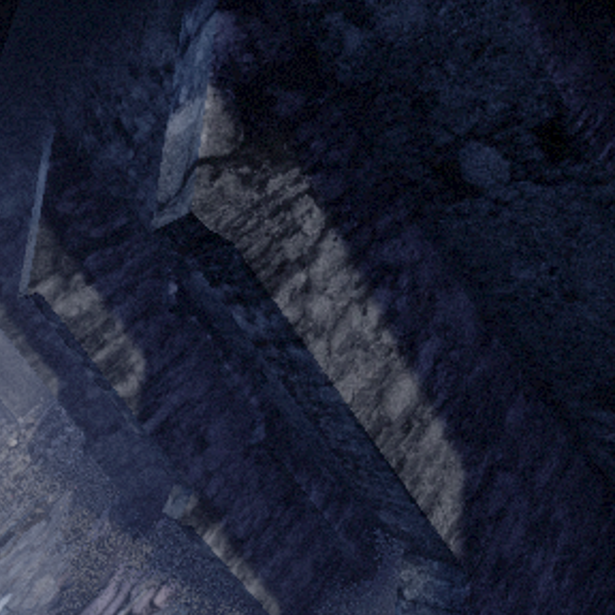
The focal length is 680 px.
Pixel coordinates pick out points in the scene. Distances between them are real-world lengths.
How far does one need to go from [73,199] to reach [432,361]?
15.8 ft

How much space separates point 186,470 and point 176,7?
5.08m

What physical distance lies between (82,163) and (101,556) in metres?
8.32

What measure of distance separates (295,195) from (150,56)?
82.2 inches

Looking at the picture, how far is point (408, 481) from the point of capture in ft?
13.2

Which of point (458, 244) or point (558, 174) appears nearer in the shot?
point (558, 174)

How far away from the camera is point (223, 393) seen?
8.11 metres

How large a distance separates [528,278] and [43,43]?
4.91 m

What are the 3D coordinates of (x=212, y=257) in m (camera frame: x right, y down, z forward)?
(-0.53, -0.31, 3.91)

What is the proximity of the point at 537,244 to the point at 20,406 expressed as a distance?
106 feet

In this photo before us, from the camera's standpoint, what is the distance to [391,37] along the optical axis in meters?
3.27

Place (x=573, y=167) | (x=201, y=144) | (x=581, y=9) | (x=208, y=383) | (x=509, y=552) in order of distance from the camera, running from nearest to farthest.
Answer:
(x=581, y=9), (x=573, y=167), (x=201, y=144), (x=509, y=552), (x=208, y=383)

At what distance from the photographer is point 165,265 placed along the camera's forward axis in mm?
7830

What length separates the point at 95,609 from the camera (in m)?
12.5

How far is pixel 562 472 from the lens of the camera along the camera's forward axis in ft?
15.1

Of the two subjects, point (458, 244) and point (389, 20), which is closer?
point (389, 20)

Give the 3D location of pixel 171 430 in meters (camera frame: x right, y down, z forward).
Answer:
(-1.42, 1.23, 7.81)

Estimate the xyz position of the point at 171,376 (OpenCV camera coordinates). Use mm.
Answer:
(-1447, 677, 7835)

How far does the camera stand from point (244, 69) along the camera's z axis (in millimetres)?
3668

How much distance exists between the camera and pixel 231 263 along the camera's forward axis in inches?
149

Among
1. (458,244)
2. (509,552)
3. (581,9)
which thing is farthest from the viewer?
(509,552)

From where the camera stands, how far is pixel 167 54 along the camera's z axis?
4.83 metres

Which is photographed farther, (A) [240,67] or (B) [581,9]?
(A) [240,67]
